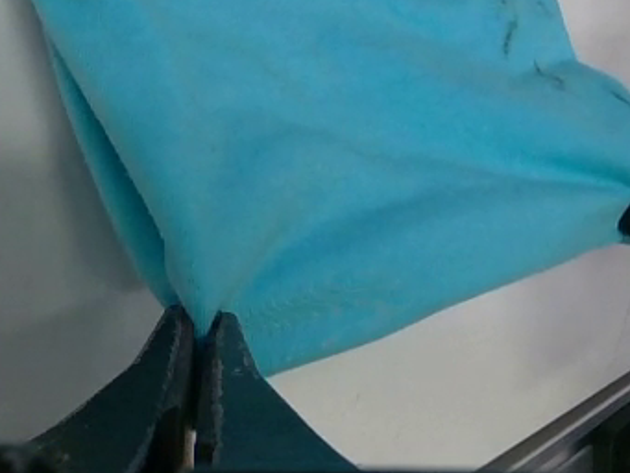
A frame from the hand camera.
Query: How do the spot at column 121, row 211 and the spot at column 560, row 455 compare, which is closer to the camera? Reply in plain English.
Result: The spot at column 121, row 211.
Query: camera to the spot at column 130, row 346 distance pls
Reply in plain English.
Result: The depth is 19.7cm.
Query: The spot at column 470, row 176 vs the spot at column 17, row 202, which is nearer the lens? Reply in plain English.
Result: Pretty sure it's the spot at column 17, row 202.
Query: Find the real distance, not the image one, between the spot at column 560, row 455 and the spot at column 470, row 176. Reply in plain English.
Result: Just about 21.7cm.
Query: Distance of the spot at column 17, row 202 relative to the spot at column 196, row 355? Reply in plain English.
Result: About 8.0cm.
